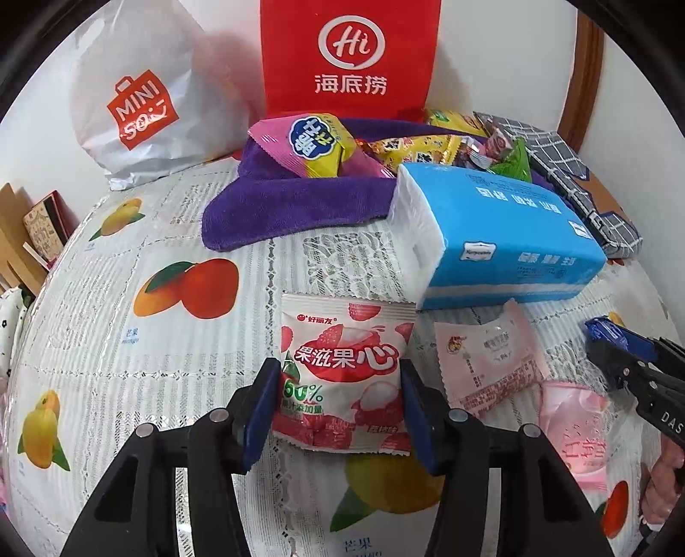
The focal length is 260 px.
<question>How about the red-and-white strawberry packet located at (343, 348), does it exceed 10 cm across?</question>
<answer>No</answer>
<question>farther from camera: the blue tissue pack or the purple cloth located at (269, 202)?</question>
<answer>The purple cloth</answer>
